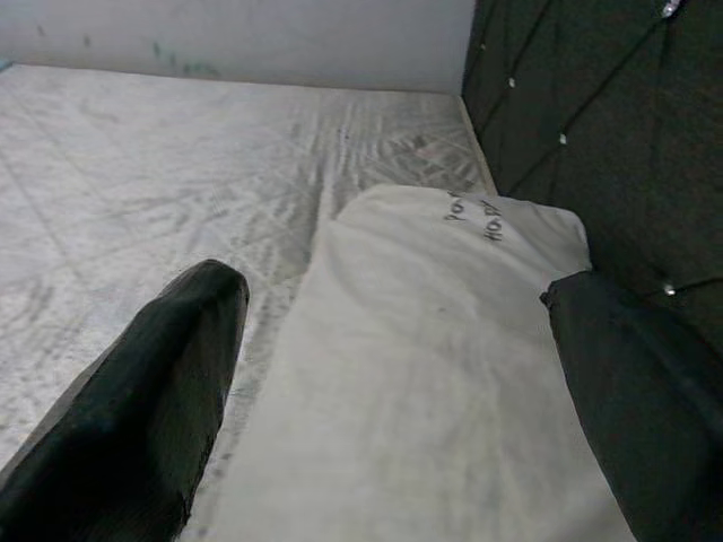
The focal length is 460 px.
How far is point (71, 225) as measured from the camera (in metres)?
0.740

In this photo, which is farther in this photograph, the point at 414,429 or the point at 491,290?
the point at 491,290

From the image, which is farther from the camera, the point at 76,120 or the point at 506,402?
the point at 76,120

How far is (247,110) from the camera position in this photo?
113.3cm

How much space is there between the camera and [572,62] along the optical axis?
1.963 ft

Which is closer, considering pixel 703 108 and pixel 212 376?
pixel 212 376

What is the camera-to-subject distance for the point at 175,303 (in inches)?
2.97

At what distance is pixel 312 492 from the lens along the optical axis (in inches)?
11.56

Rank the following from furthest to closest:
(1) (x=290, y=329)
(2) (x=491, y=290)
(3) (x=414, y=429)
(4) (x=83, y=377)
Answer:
(1) (x=290, y=329)
(2) (x=491, y=290)
(3) (x=414, y=429)
(4) (x=83, y=377)

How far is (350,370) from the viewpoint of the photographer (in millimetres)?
357

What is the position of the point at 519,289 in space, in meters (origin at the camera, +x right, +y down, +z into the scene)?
(0.139, 0.021, 0.409)

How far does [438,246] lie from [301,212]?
0.390 m

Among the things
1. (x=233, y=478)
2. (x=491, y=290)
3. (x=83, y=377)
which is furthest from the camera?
(x=491, y=290)

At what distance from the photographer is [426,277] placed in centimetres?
42.6

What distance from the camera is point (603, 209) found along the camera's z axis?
514mm

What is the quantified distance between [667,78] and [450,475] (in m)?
0.397

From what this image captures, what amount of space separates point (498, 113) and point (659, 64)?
0.489m

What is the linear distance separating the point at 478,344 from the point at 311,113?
0.912 meters

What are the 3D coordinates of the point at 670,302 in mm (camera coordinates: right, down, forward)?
(270, 31, 402)

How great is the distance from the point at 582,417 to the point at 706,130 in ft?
1.271

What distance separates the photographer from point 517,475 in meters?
0.281

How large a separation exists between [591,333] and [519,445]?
24.0 centimetres

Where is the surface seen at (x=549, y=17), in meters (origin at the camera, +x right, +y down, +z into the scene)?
(0.275, -0.367, 0.677)
